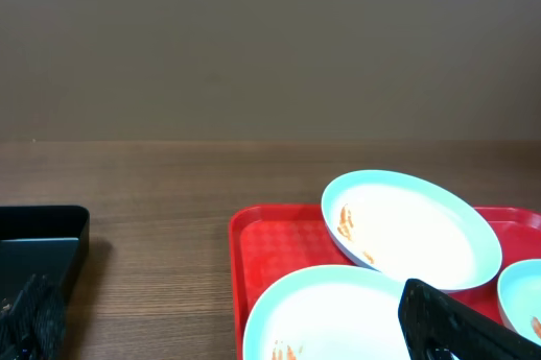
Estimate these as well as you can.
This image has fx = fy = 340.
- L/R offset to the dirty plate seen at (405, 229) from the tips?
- right 20.8 cm
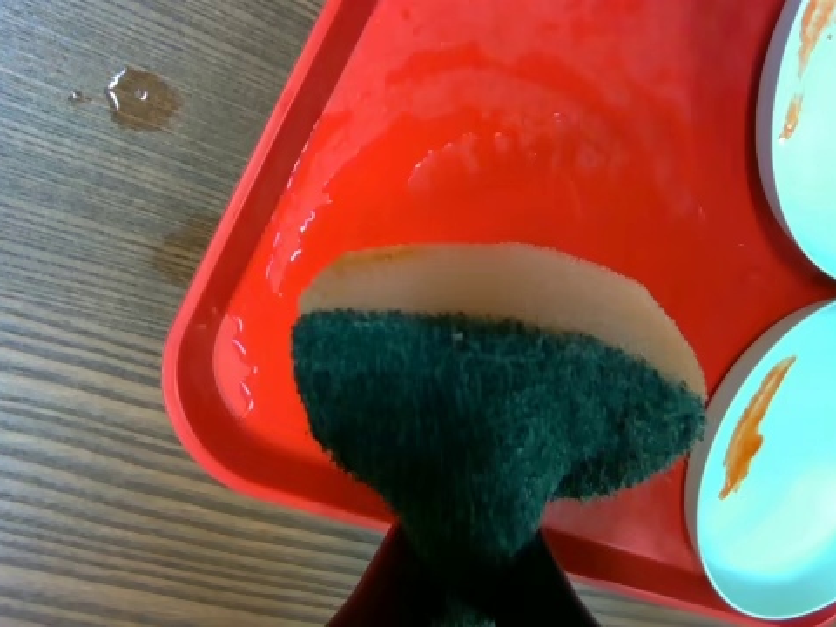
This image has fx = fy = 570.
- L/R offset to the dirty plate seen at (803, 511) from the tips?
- right 19.5 cm
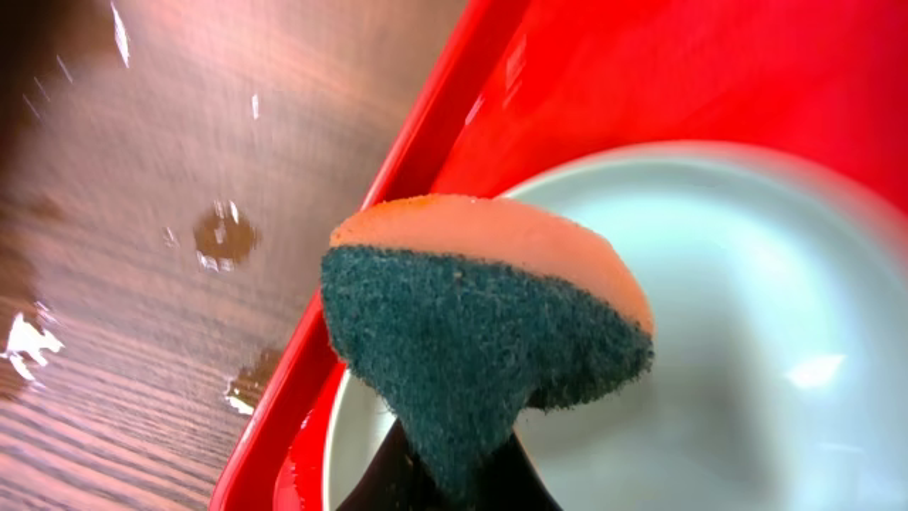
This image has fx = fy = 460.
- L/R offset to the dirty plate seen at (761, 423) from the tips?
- right 10.1 cm
